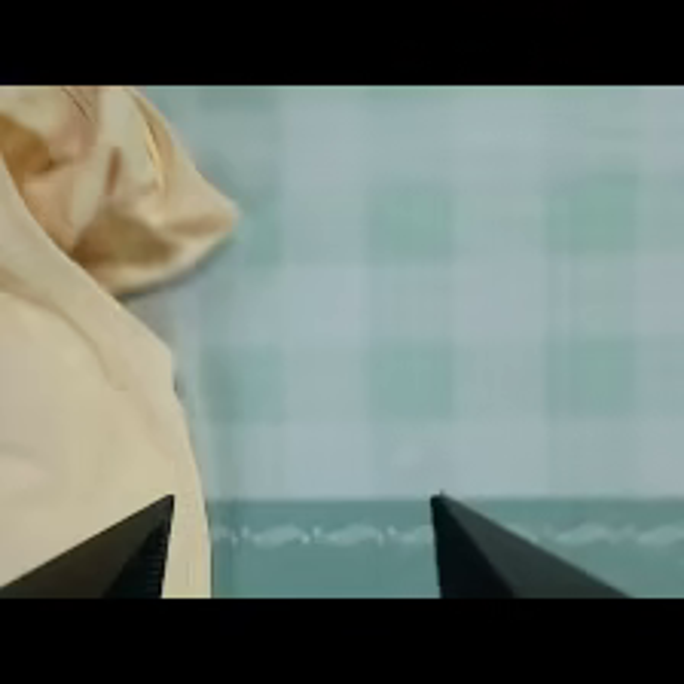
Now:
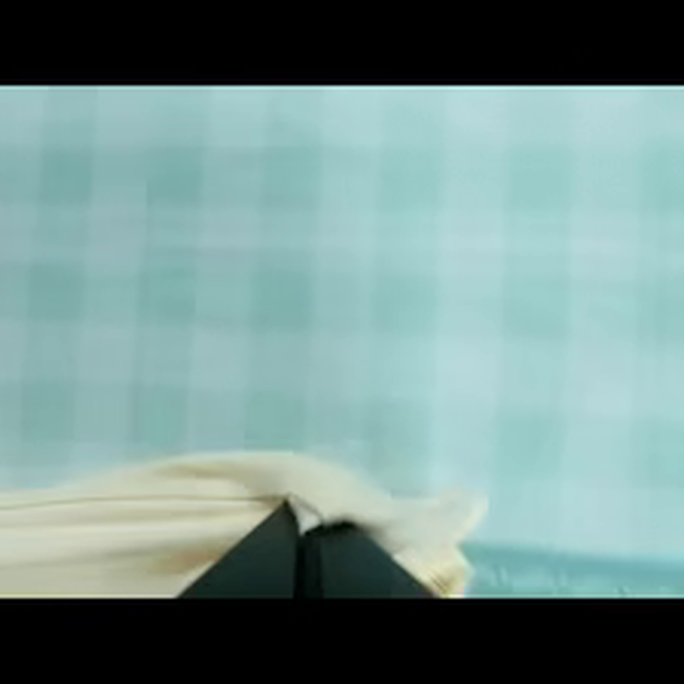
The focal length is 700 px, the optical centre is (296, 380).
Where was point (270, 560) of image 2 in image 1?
on the gripper
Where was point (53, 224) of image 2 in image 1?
out of view
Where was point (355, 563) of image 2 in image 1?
on the gripper
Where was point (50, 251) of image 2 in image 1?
out of view
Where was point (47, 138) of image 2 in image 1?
out of view
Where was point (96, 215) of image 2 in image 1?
out of view
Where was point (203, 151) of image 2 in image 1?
out of view
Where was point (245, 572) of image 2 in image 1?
on the gripper
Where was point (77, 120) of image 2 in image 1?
out of view
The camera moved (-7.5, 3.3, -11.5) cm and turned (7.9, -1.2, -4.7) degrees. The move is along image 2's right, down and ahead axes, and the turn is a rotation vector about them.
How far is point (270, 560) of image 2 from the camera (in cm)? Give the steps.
In image 1: it moves with the camera, so can't triangulate
Depth ≈ 14.9 cm
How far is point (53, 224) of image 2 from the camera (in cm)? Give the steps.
In image 1: out of view, so can't triangulate
Depth ≈ 48.2 cm
